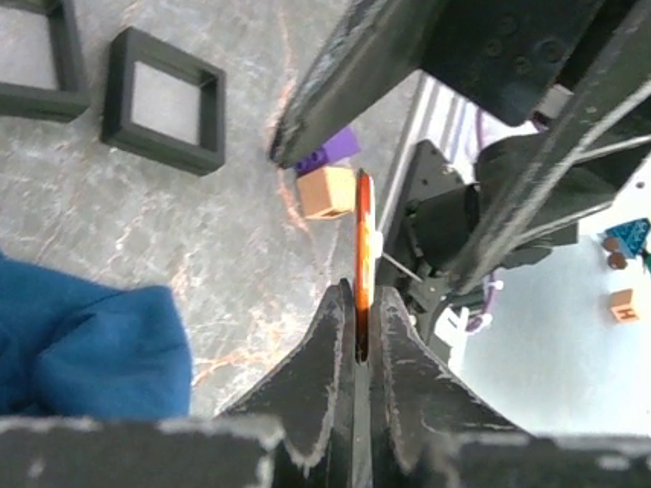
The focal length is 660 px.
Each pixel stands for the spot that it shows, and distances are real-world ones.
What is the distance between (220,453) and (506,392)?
0.609 metres

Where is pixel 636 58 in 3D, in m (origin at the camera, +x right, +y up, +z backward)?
(0.066, 0.039, -0.133)

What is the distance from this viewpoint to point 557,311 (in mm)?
723

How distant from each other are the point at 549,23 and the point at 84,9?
299 millimetres

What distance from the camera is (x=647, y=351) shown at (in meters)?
0.902

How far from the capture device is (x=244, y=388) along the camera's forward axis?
39.8cm

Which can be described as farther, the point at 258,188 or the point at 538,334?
the point at 538,334

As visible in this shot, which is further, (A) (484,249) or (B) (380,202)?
(B) (380,202)

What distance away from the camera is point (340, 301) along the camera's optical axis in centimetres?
12.8

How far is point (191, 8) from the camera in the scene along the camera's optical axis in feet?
1.464

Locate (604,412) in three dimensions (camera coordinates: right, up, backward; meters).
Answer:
(0.324, -0.195, -0.747)

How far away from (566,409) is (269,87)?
0.454 metres

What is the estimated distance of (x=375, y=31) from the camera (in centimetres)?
14.3

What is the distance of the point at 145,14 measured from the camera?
0.417 meters

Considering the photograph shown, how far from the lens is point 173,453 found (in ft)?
0.110

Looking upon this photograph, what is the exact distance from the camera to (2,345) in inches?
11.48

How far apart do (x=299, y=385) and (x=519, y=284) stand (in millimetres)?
621

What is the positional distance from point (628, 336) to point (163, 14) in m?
0.727

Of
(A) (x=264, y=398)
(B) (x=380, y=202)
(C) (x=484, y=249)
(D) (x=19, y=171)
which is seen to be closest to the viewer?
(A) (x=264, y=398)

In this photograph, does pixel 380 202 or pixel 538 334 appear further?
pixel 538 334

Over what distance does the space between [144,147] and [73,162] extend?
39mm

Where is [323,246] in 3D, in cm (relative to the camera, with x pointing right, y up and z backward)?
(0.0, -0.1, -48.1)

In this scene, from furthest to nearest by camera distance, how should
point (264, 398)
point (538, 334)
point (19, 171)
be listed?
1. point (538, 334)
2. point (19, 171)
3. point (264, 398)
